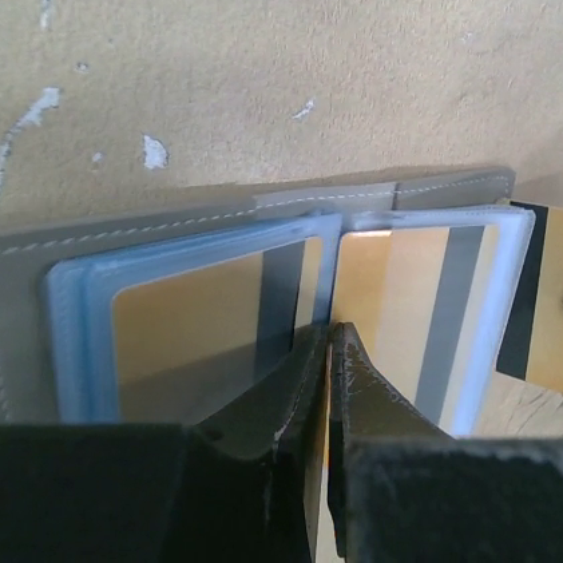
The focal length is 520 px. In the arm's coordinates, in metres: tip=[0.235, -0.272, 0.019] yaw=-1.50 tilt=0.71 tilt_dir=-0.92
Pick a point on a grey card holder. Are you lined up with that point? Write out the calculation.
Grey card holder: at (3, 268)
Going straight down, the gripper lands at: (313, 318)
Offset right in the picture ≈ -0.070 m
Offset up in the picture ≈ 0.040 m
Picture right, in the arm's axes = (cos(yaw), sin(yaw)) = (cos(-1.50), sin(-1.50)) = (0.071, -0.997)
Picture up, in the arm's axes = (-sin(yaw), cos(yaw)) = (0.997, 0.071)
Move = offset right × picture right + offset up × picture up = -0.070 × (0.071, -0.997) + 0.040 × (0.997, 0.071) = (0.035, 0.073) m
New position = tip + move = (0.235, -0.272) + (0.035, 0.073) = (0.270, -0.199) m
Distance to move = √(0.035² + 0.073²) = 0.081 m
Lined up (within 0.02 m)? 0.081 ≥ 0.02, so no
